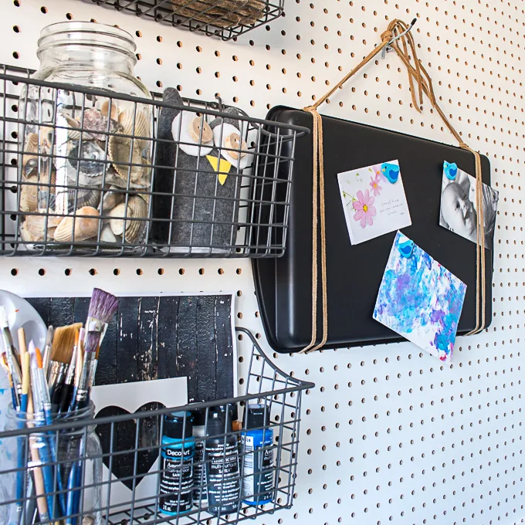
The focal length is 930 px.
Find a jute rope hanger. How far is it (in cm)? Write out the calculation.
Position in the image: (417, 90)
Opposite edges: (320, 347), (401, 21)
Apparent size = √((401 - 320)² + (347 - 21)²) = 336 px
Real size ≈ 46.4 cm
Depth = focal length · real size / apparent size = 930 · 46.4 / 336 = 128.4 cm
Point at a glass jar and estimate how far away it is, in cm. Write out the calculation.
Position in the image: (84, 144)
Opposite edges: (82, 253), (84, 22)
Apparent size = √((84 - 82)² + (253 - 22)²) = 231 px
Real size ≈ 20.5 cm
Depth = focal length · real size / apparent size = 930 · 20.5 / 231 = 82.5 cm
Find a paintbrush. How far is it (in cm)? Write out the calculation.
Position in the image: (45, 410)
Opposite edges: (32, 342), (63, 507)
Apparent size = √((63 - 32)² + (507 - 342)²) = 168 px
Real size ≈ 14.5 cm
Depth = focal length · real size / apparent size = 930 · 14.5 / 168 = 80.3 cm
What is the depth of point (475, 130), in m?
1.455
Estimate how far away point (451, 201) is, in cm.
129.6
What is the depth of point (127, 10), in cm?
98.4
